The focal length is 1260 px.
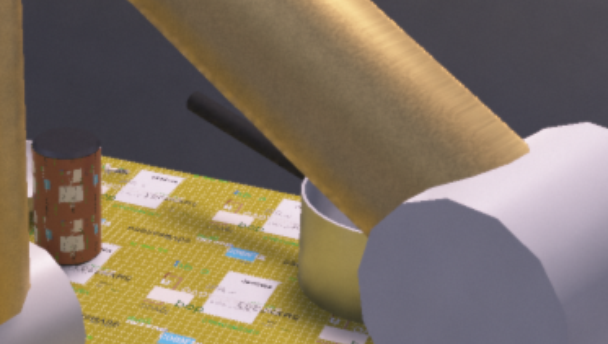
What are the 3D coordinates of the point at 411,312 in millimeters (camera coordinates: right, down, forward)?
(45, 59, 537)

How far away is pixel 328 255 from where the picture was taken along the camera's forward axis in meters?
1.154

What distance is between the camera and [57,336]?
0.847m

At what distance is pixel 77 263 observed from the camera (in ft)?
3.995

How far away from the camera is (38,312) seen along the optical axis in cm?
83.7

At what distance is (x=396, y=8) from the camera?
1.625 m

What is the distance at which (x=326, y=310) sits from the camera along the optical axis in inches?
46.42

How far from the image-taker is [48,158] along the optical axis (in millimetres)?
1168

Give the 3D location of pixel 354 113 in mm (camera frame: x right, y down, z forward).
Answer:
(22, -25, 549)

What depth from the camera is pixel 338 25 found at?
0.562 m

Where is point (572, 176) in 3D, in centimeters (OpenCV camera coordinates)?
(11.2, 0.2, 53.2)

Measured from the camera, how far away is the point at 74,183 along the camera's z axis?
1179 millimetres
